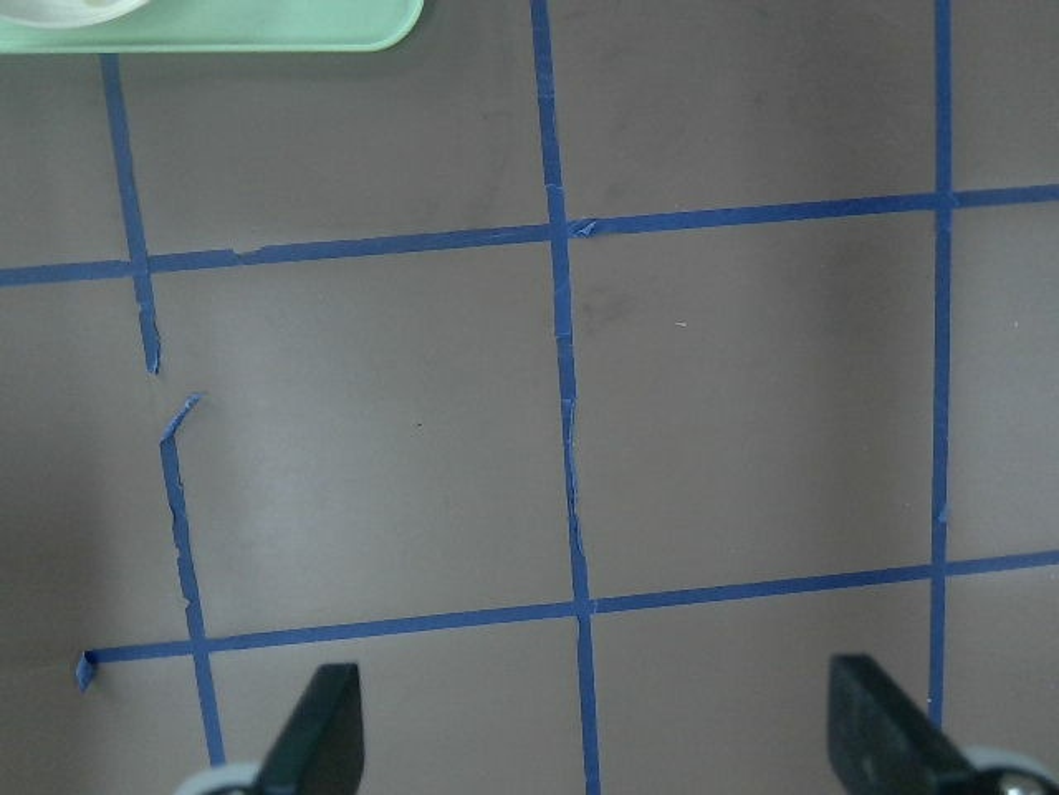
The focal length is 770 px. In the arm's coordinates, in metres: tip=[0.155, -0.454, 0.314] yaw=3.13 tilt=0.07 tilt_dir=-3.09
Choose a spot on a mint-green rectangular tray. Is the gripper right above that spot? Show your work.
Mint-green rectangular tray: pixel (167, 25)
Spot straight below the gripper: (523, 443)
Error right in the image ≈ -0.190 m
Error up in the image ≈ 0.242 m
Image right, in the arm's axes = (cos(yaw), sin(yaw)) = (cos(3.13), sin(3.13)) = (-1.000, 0.012)
Image up, in the arm's axes = (-sin(yaw), cos(yaw)) = (-0.012, -1.000)
Move = error right · image right + error up · image up = -0.190 · (-1.000, 0.012) + 0.242 · (-0.012, -1.000) = (0.187, -0.244) m
Target = tip + move = (0.155, -0.454) + (0.187, -0.244) = (0.342, -0.698) m
Distance to move = √(0.187² + (-0.244)²) = 0.307 m
Lined up (within 0.02 m)? 0.307 ≥ 0.02, so no
